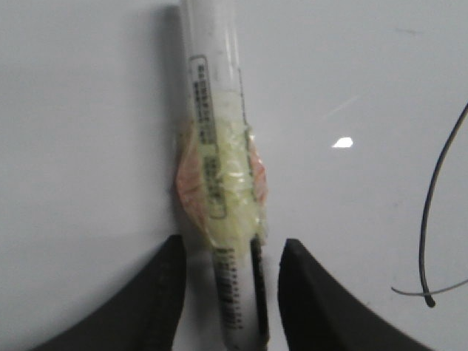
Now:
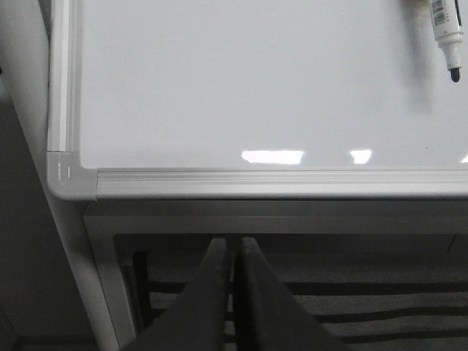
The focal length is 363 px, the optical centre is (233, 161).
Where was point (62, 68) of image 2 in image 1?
out of view
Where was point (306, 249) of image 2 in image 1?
out of view
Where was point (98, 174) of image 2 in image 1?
out of view
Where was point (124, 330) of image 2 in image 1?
out of view
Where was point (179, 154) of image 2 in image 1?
out of view
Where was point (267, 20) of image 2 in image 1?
out of view
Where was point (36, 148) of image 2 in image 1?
out of view
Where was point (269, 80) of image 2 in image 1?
out of view
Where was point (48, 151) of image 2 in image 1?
out of view
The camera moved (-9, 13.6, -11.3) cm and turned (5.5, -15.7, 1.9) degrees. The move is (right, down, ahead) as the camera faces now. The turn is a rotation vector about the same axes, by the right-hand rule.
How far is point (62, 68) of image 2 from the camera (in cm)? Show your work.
Same point in image 1: out of view, so can't triangulate
Estimated depth: about 23.5 cm
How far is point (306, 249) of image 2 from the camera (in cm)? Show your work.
Same point in image 1: out of view, so can't triangulate
Estimated depth: about 32.2 cm
